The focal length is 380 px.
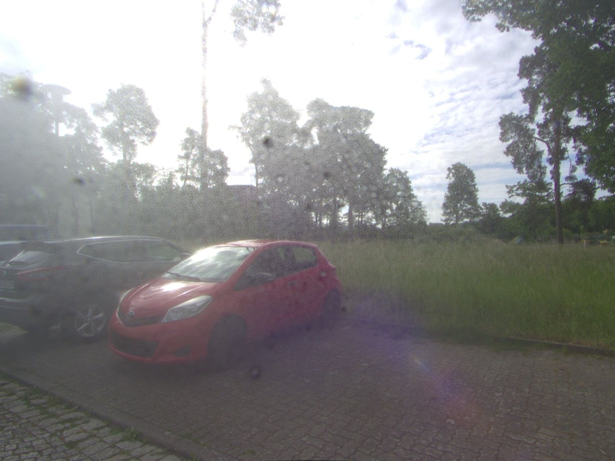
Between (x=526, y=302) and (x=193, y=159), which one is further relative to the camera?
(x=193, y=159)

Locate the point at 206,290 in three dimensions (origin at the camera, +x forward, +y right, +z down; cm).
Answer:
(454, -122, 69)

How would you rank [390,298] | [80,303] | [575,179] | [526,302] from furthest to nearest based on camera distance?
[575,179], [390,298], [526,302], [80,303]

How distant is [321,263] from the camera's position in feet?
21.3

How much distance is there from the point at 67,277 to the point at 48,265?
0.30 meters

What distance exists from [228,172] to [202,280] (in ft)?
214

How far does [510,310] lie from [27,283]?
722 cm

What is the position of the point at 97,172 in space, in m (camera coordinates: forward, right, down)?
(69.86, -38.67, -10.17)

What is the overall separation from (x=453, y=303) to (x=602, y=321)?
206cm

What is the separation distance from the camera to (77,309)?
5536 mm

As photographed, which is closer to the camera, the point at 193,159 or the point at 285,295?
the point at 285,295

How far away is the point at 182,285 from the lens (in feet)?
15.4

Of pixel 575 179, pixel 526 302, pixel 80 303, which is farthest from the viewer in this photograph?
pixel 575 179

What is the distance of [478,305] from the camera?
639 cm

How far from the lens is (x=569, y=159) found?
129 ft

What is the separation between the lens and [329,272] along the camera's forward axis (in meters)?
6.56

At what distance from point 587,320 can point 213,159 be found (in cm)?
6815

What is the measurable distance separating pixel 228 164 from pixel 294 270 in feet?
228

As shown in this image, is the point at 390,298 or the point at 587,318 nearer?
the point at 587,318

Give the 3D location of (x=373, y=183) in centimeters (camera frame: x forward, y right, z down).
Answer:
(4987, 869, -596)

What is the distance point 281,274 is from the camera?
5.50 metres

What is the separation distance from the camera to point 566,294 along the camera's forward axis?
19.5 feet

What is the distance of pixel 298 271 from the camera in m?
5.89
